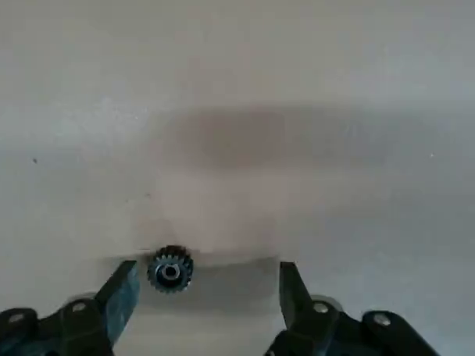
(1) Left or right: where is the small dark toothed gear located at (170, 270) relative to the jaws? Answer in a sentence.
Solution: In this image, the small dark toothed gear located at (170, 270) sits on the gripper's left.
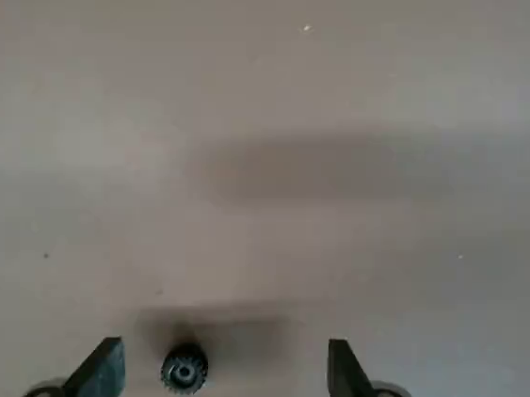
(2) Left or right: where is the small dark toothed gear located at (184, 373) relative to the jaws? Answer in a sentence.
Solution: In this image, the small dark toothed gear located at (184, 373) sits on the gripper's left.
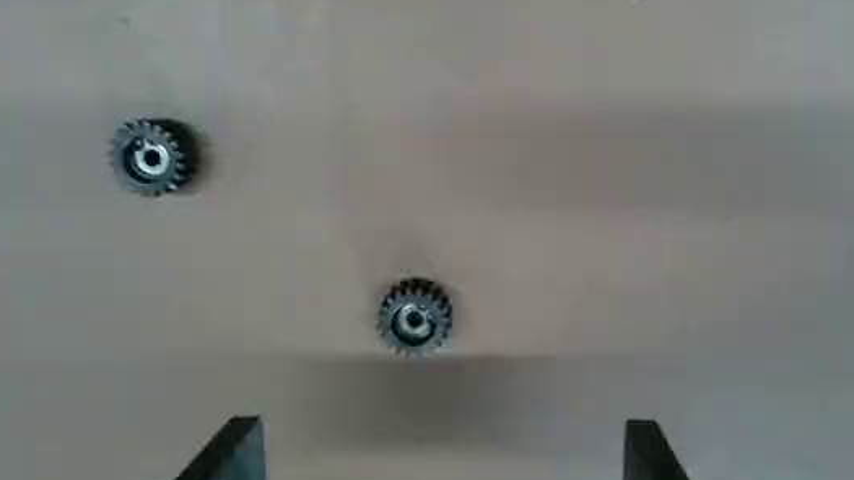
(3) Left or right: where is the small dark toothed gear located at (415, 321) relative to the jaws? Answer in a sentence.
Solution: In this image, the small dark toothed gear located at (415, 321) sits on the gripper's left.
